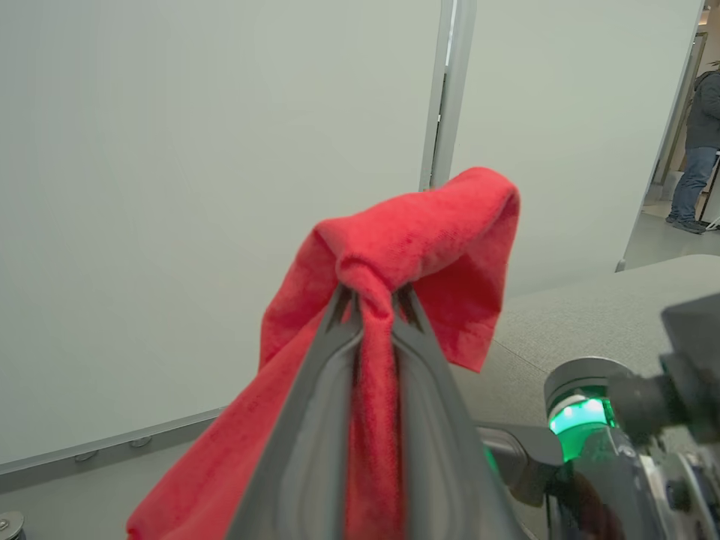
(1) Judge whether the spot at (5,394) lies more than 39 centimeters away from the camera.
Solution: yes
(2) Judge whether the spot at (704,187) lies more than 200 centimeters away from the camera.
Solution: yes
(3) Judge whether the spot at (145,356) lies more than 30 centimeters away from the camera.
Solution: yes
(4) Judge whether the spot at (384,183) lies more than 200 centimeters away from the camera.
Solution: no
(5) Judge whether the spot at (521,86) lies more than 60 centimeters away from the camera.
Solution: yes
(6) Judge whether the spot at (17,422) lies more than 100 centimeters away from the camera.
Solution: no
